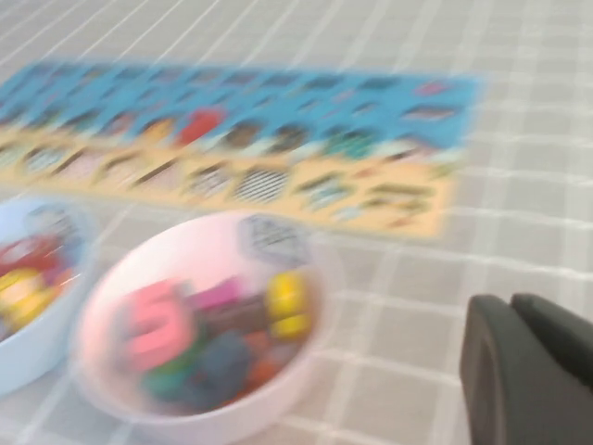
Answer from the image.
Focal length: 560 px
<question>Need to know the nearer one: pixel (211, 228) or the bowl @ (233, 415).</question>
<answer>bowl @ (233, 415)</answer>
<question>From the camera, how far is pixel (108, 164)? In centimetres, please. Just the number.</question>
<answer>44.3</answer>
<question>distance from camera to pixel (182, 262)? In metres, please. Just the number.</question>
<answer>0.312</answer>
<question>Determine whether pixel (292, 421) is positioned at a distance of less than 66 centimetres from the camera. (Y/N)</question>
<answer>Y</answer>
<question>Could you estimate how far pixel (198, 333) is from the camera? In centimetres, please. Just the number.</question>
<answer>26.4</answer>
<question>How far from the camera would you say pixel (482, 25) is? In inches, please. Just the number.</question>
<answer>19.9</answer>
